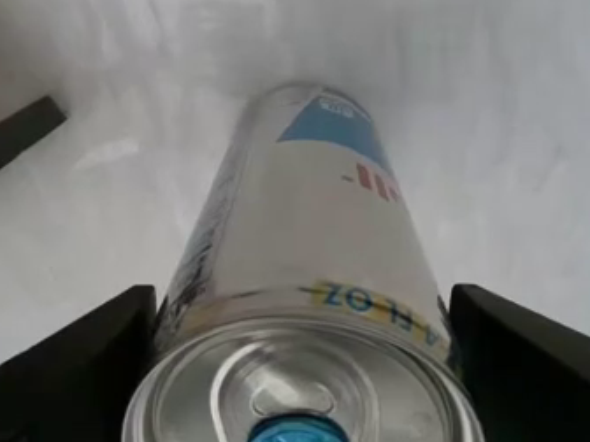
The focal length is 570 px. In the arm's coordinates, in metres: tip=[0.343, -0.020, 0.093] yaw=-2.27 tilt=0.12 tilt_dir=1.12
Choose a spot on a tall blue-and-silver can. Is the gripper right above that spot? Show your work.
Tall blue-and-silver can: at (297, 325)
Going straight down, the gripper lands at: (297, 307)
Error right in the image: about 0.001 m
Error up in the image: about 0.016 m (measured in the arm's xy plane; from this camera angle, the point appears below the landing spot)
Image right, in the arm's axes = (cos(yaw), sin(yaw)) = (cos(-2.27), sin(-2.27)) = (-0.644, -0.765)
Image up, in the arm's axes = (-sin(yaw), cos(yaw)) = (0.765, -0.644)
Move = error right * image right + error up * image up = 0.001 * (-0.644, -0.765) + 0.016 * (0.765, -0.644) = (0.012, -0.011) m
Goal = tip + move = (0.343, -0.020) + (0.012, -0.011) = (0.355, -0.031) m
Distance to move = sqrt(0.012^2 + (-0.011)^2) = 0.016 m
Lined up (within 0.02 m)? 0.016 < 0.02, so yes
